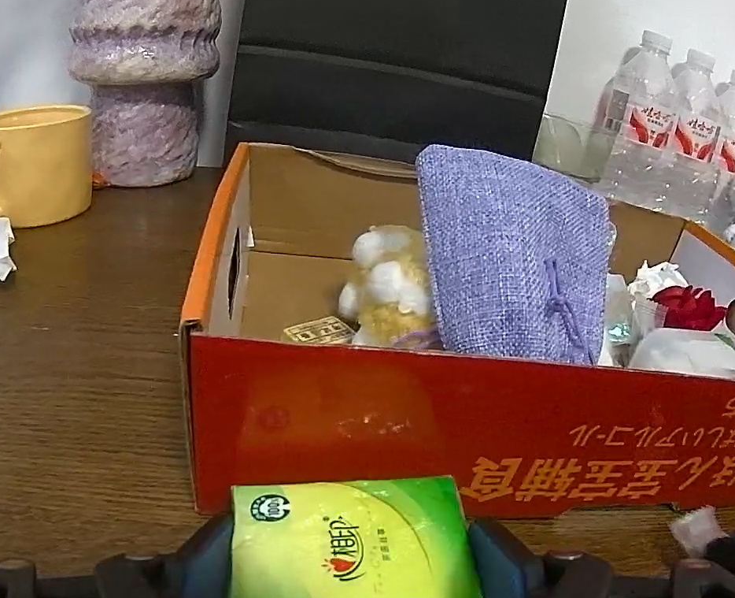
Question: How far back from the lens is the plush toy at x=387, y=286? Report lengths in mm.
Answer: 237 millimetres.

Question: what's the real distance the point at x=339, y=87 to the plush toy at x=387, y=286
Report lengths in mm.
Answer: 274 millimetres.

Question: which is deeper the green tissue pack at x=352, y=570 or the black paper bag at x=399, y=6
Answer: The black paper bag.

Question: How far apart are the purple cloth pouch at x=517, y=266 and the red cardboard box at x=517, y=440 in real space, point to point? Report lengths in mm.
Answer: 68 millimetres.

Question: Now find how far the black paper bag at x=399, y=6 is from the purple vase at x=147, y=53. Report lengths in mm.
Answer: 199 millimetres.

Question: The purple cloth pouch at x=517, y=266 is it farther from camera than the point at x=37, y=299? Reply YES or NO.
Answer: NO.

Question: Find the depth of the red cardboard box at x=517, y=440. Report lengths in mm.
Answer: 175 millimetres.

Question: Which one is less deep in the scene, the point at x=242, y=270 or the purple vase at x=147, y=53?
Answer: The point at x=242, y=270.

